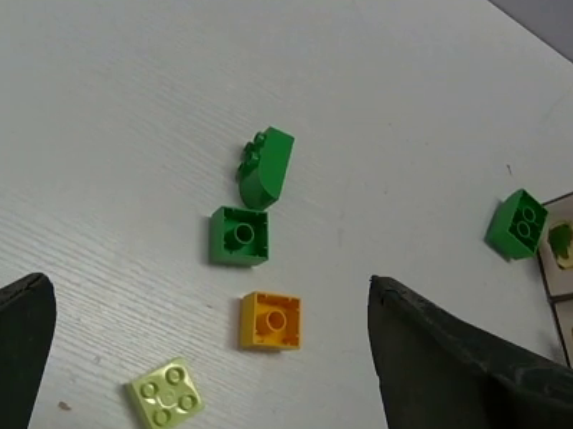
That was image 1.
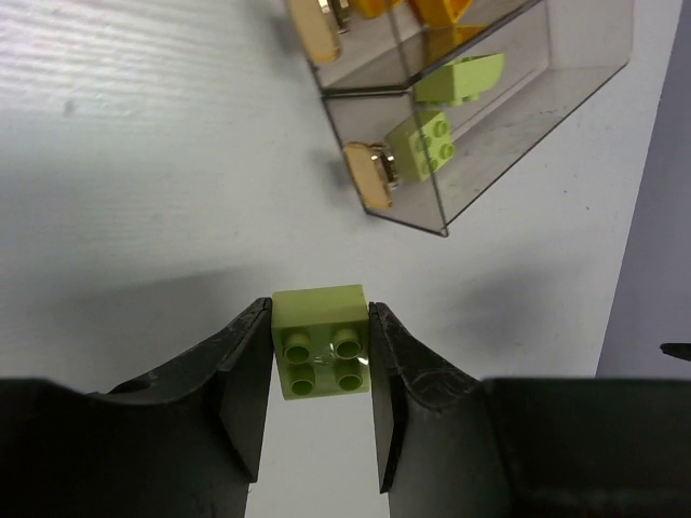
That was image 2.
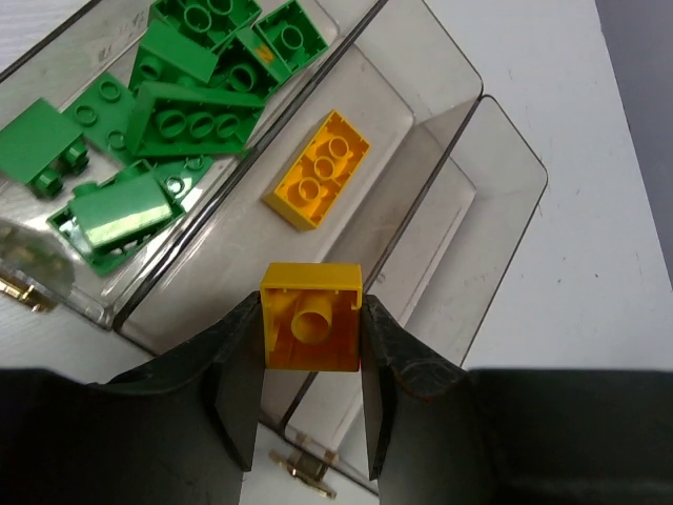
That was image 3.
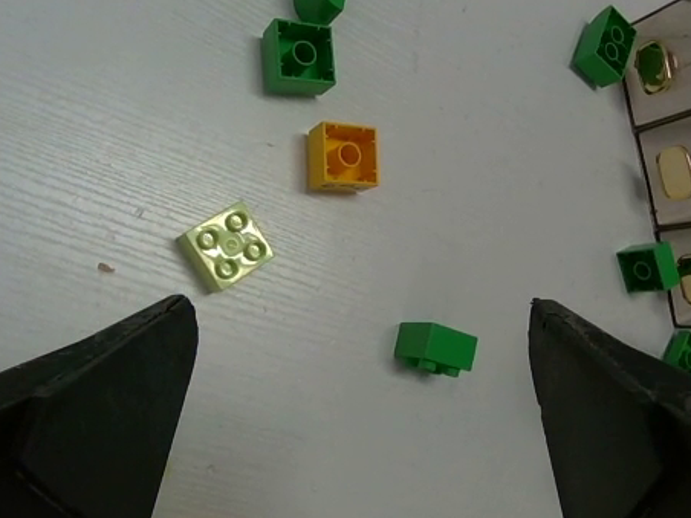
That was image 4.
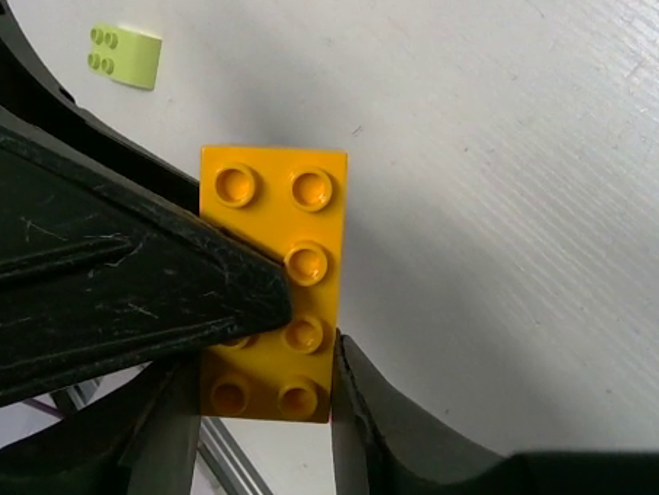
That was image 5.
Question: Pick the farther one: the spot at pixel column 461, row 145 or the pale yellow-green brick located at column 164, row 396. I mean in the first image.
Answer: spot at pixel column 461, row 145

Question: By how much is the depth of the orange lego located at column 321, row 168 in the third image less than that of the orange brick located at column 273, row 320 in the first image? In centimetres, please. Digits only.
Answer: 11.3

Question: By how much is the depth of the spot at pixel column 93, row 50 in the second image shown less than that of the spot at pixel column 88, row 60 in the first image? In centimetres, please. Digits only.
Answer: 19.1

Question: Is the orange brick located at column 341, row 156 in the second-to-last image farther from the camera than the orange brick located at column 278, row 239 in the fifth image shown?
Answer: yep

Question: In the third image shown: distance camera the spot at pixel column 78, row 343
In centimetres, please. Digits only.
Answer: 19.2

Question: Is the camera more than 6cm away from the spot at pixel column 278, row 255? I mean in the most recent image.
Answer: yep

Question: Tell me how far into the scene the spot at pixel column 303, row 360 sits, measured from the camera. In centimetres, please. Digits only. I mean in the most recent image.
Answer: 13.0

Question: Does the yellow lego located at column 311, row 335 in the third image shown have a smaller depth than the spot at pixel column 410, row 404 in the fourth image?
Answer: yep

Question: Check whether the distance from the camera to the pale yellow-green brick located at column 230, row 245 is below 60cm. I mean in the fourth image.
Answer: yep

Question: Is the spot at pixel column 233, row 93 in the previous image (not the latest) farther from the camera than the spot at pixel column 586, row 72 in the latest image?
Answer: yep

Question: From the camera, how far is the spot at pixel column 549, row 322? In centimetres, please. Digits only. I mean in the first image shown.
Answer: 47.9

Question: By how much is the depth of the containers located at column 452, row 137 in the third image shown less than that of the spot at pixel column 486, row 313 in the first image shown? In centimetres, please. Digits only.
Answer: 21.7

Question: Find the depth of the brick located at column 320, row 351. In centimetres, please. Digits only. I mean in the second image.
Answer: 14.0

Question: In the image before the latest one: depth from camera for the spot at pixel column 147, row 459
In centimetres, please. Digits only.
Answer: 12.4

